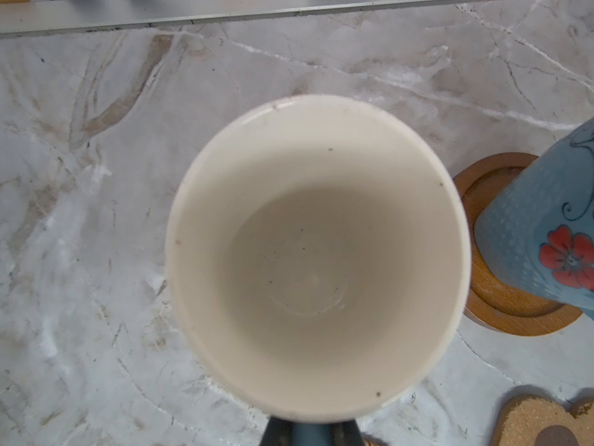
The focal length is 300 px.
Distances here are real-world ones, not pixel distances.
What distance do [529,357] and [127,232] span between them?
0.255m

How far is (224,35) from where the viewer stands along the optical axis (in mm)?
211

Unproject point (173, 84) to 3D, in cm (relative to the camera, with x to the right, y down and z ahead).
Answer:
(-7.9, -8.2, 20.4)

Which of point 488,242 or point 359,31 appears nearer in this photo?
point 488,242

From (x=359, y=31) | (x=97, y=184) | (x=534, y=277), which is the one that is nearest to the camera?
(x=534, y=277)

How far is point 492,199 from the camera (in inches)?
7.20

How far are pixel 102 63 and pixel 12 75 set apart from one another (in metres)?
0.053

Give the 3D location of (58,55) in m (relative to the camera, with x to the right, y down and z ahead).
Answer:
(-0.150, -0.098, 0.206)

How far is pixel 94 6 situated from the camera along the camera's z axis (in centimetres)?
22.2

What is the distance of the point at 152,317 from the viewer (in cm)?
17.8

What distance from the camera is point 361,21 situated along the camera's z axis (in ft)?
0.706

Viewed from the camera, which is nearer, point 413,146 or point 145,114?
point 413,146

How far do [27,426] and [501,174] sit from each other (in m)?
0.307

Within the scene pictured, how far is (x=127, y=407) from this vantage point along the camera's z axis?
0.556 feet

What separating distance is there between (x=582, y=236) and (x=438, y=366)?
0.112 metres

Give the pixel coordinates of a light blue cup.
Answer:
(316, 255)

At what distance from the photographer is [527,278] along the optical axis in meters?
0.136

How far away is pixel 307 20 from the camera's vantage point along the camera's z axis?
0.214 m
